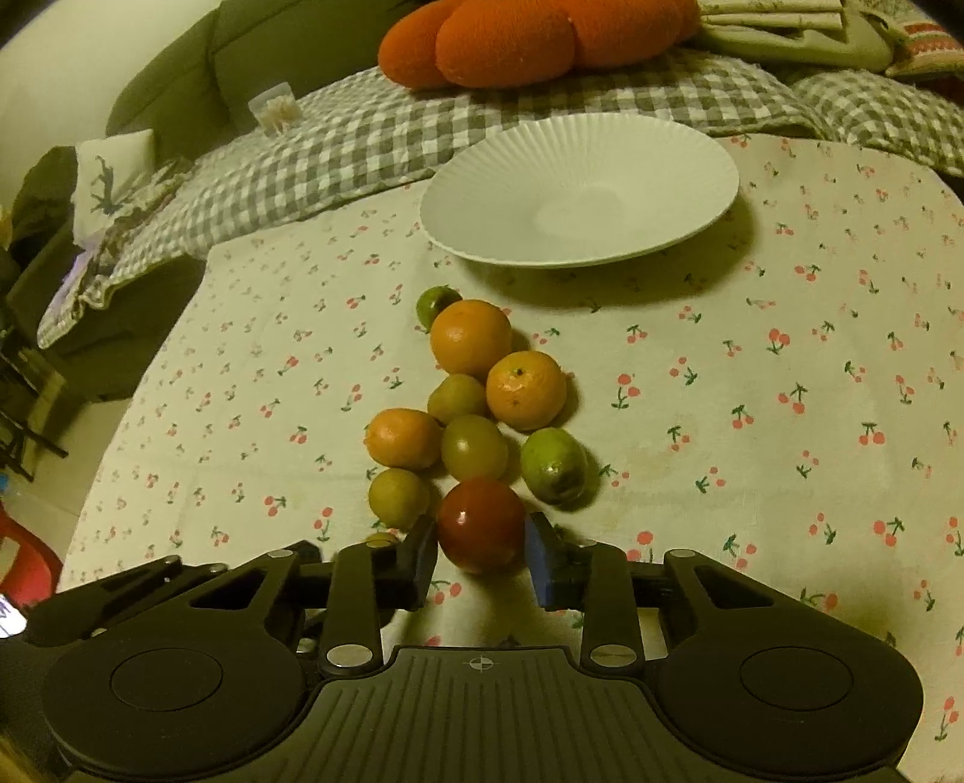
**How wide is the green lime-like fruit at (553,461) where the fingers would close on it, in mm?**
Just about 26 mm.

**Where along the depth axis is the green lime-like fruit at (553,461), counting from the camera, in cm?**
The camera is 16.9 cm from the green lime-like fruit at (553,461).

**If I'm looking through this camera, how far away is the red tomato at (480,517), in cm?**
It's roughly 15.7 cm from the lens.

